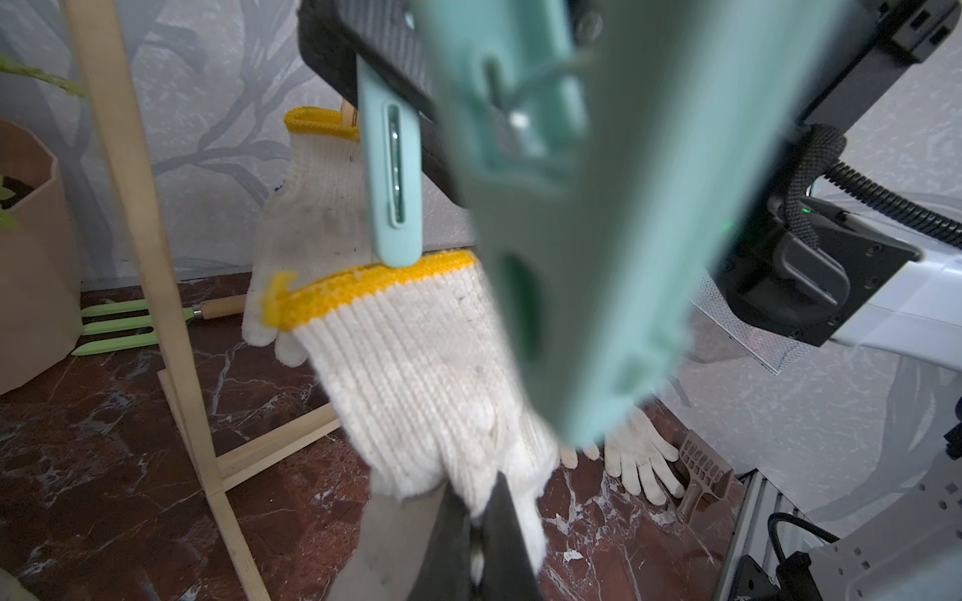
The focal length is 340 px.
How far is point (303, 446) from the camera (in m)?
0.379
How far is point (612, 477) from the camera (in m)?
0.517
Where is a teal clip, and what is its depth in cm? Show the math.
Pixel: (389, 117)
Edge pixels: (365, 163), (420, 158)
Size in the image = √((420 - 365)² + (163 - 158)²) = 55 px
Real size ≈ 1.4 cm
Distance from the camera = focal length × real size / size in the image = 340 × 1.4 / 55 = 8.7 cm
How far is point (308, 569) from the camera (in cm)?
31.1
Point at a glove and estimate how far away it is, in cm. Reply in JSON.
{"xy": [636, 447], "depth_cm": 57.3}
